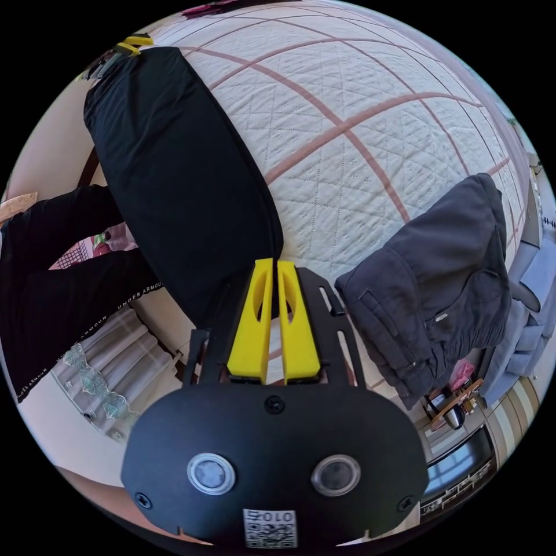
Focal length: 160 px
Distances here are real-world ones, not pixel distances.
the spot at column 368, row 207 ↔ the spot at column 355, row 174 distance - 0.04 metres.
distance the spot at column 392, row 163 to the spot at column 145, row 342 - 1.50 metres.
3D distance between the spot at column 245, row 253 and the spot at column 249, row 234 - 0.02 metres.
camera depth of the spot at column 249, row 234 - 0.18 metres.
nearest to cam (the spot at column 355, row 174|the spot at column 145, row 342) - The spot at column 355, row 174.
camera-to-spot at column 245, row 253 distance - 0.19 metres.
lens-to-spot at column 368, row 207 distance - 0.16 metres.
